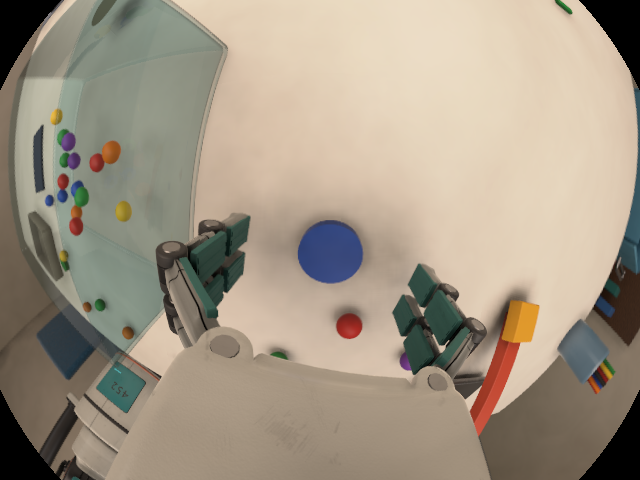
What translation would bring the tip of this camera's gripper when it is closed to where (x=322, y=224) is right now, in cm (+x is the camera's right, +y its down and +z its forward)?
(-0.4, -3.3, 1.3)

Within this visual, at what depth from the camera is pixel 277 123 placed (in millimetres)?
143

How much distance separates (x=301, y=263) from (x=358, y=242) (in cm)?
4.9

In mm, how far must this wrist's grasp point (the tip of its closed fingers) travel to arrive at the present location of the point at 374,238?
51

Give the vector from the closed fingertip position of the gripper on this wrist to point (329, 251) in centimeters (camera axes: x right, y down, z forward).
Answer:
(0.1, -1.2, 1.9)

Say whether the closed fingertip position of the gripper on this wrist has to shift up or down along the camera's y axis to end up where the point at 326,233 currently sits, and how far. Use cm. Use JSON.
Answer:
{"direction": "up", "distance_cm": 2.6}

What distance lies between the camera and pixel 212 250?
3.62 inches

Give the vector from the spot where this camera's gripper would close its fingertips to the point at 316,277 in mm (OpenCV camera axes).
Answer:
(-9, 10, 28)

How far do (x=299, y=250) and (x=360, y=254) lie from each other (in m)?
0.048

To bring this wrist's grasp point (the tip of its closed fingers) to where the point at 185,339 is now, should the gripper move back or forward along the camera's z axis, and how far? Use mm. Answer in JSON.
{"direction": "back", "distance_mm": 75}

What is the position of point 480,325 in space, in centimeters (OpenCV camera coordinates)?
(8.1, 4.3, 8.0)

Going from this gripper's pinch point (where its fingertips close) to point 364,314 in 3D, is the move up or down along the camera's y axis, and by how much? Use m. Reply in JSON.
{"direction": "down", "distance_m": 0.054}

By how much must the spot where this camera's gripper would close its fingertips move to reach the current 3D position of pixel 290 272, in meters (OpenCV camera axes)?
(-0.033, 0.008, 0.042)

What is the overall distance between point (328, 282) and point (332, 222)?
0.168 ft

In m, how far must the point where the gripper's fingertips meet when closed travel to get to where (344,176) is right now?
0.071

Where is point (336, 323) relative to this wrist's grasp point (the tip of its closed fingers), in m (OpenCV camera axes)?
(0.010, 0.059, 0.046)

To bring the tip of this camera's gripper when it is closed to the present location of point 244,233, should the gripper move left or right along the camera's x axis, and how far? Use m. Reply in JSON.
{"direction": "left", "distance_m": 0.055}

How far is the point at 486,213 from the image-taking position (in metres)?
0.155

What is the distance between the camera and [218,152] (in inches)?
6.02

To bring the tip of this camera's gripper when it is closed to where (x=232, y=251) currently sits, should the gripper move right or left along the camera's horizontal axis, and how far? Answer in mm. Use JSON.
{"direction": "left", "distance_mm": 58}
